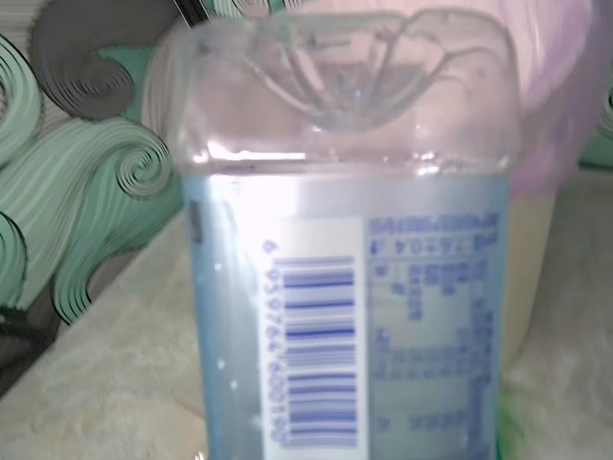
From the lens, pixel (609, 403) is about thirty-one centimetres away.
In the depth comparison of pixel (113, 141) and pixel (602, 427), the closer one is pixel (602, 427).
The scene depth at pixel (158, 329) is sixty centimetres.
Seen from the camera, pixel (88, 300) lies at a depth of seventy-five centimetres.
The estimated depth of pixel (90, 313) from the camera is sixty-nine centimetres.
